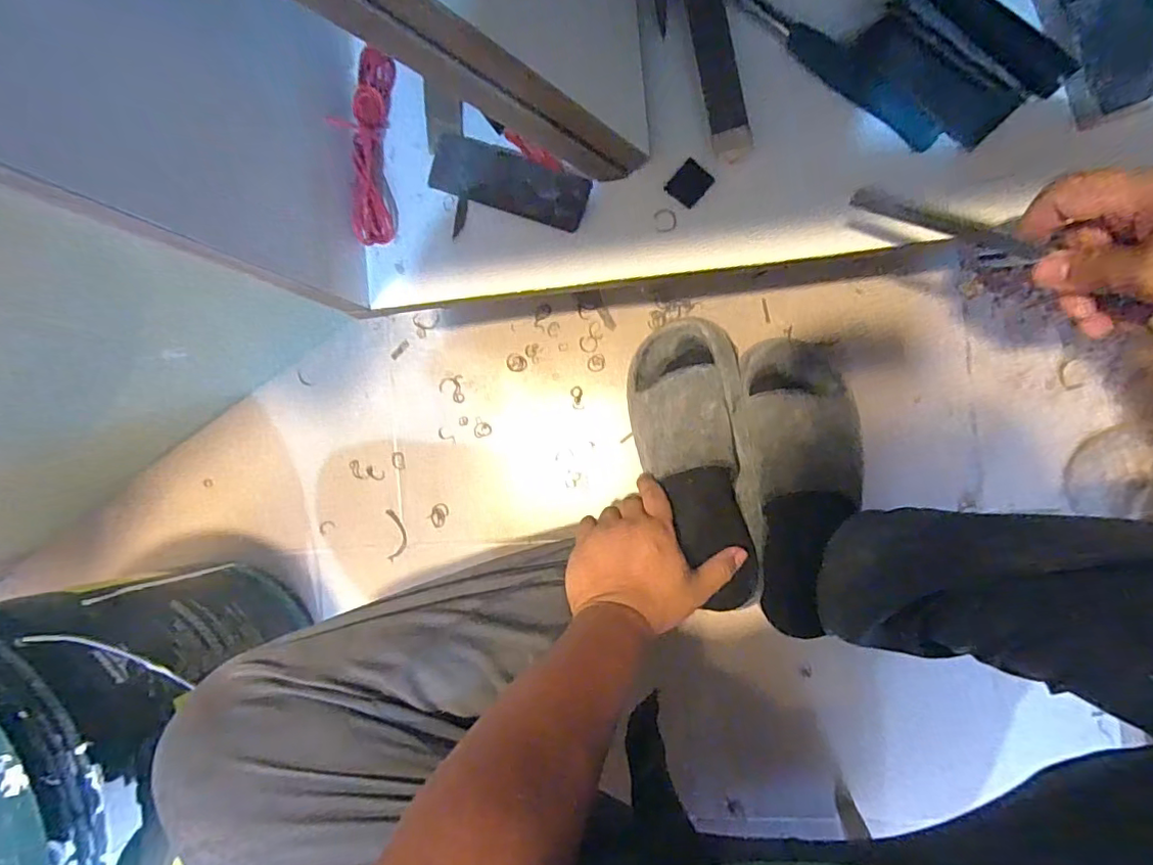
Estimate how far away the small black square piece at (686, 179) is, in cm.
44.1
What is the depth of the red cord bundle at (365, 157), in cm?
46.2
